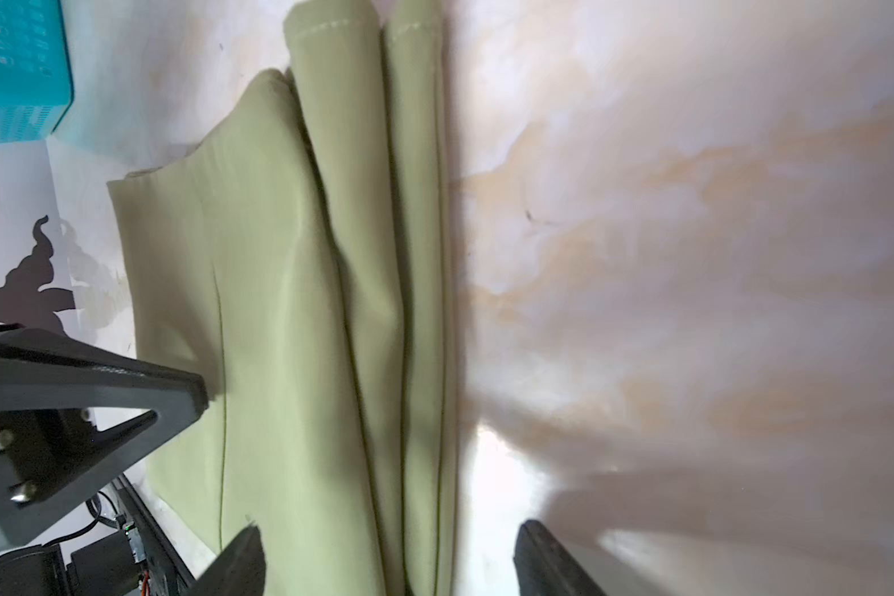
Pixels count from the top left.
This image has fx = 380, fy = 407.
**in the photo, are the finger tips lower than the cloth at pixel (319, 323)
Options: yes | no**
yes

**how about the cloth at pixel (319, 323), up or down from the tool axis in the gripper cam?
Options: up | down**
up

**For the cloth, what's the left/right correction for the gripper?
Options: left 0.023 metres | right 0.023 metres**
left 0.023 metres

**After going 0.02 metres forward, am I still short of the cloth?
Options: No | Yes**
Yes

